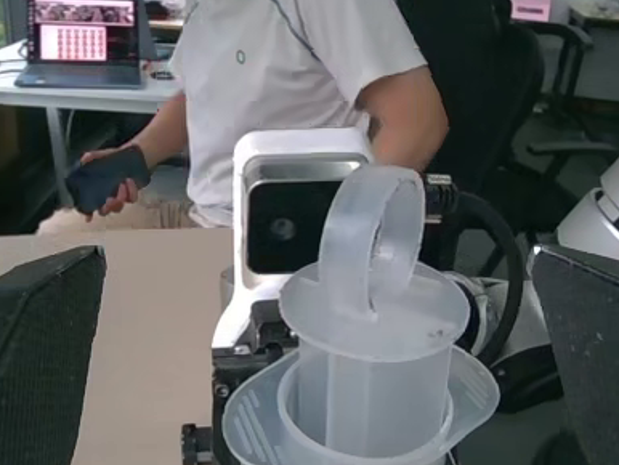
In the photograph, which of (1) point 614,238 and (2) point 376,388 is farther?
(1) point 614,238

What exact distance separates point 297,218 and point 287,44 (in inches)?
28.99

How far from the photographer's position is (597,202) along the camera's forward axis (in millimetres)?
365

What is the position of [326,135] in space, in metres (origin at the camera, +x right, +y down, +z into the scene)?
(0.006, -0.036, 0.235)

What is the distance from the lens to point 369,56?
87.0cm

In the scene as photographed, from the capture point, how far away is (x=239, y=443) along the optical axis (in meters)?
0.138

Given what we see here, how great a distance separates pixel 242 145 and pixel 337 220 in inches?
4.13

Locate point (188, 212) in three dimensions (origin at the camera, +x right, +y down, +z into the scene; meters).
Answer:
(-0.201, -0.034, 1.053)

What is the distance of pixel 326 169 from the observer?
0.218 metres

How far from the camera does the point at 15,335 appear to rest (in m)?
0.067

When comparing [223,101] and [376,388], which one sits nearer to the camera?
[376,388]

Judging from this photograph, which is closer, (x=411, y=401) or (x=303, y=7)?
(x=411, y=401)

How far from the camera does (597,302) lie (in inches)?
3.37

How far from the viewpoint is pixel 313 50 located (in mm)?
899

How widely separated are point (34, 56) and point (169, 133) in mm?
567

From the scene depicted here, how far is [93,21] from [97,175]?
62.2cm

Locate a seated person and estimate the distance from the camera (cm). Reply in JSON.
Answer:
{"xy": [292, 55], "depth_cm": 90.2}

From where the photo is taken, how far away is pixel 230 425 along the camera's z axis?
0.462ft
